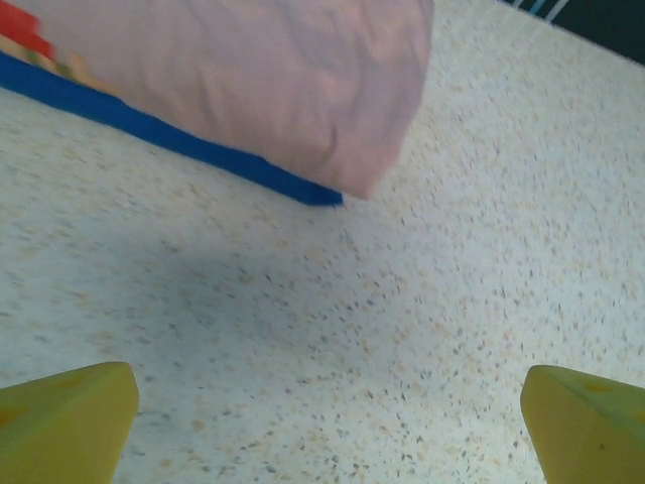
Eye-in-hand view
1. Quick one: depth of the pink fabric at 253,82? Reply in plain English.
Looks like 6.8 in.
2. What's the camera depth reading for point 477,306? Reply in plain English.
The depth is 8.9 in.
3. camera to point 374,123 distance pls
Reply in plain English.
Roughly 7.2 in.
4. is point 12,266 further away than 4 in from cam
Answer yes or no.
Yes.
5. Between point 535,433 and point 15,299, which is nearer the lens? Reply in plain English.
I'd say point 535,433.
6. What's the distance to point 45,241 from the camera position? Reply in plain English.
Close to 7.1 in.
7. Find the real distance, not the image one, between point 535,433 and the pink fabric at 253,82. Reply in plain English.
It comes to 6.4 in.
8. What is the distance between the camera and point 180,356? Reply in plain English.
About 6.9 in from the camera.
